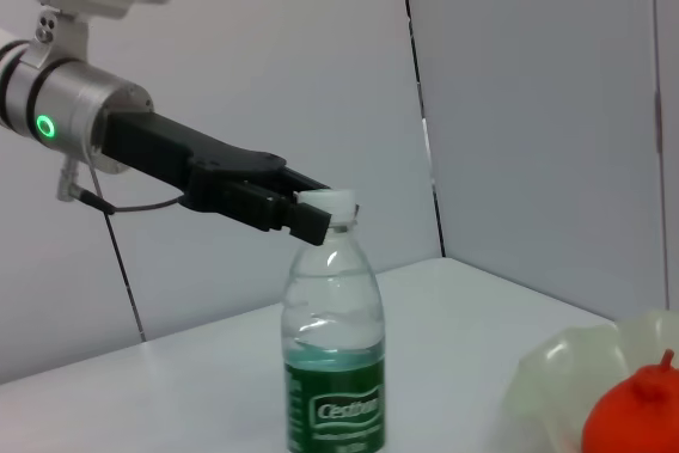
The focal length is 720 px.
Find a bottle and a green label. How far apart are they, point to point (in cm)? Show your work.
Bottle: pixel (332, 329), depth ≈ 40.5 cm
Green label: pixel (335, 409), depth ≈ 41.1 cm
Offset in the image plane ≈ 4.6 cm
Depth offset = 41.1 - 40.5 = 0.6 cm
Distance = √(offset in the image plane² + depth offset²) = √(4.6² + 0.6²) = 4.6 cm
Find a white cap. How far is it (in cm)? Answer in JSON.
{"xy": [337, 202], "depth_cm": 41.0}
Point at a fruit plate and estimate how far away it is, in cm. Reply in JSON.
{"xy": [569, 373], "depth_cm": 53.3}
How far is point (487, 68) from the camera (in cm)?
76.2
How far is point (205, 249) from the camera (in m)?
0.87
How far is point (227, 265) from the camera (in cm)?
88.0
